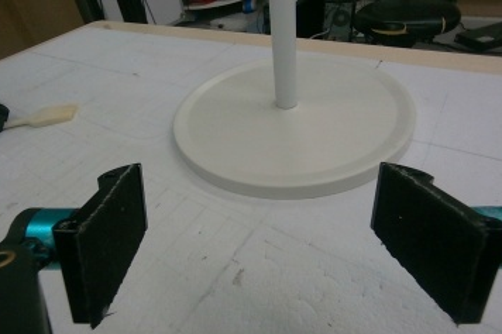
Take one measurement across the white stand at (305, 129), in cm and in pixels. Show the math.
Actual size ≈ 19.8 cm
Edge pixels: (190, 96), (400, 157)
Size in the image = √((400 − 190)² + (157 − 96)²) = 219 px
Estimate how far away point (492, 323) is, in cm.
13.6
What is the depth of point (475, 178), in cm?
19.8
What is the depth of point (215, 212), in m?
0.209
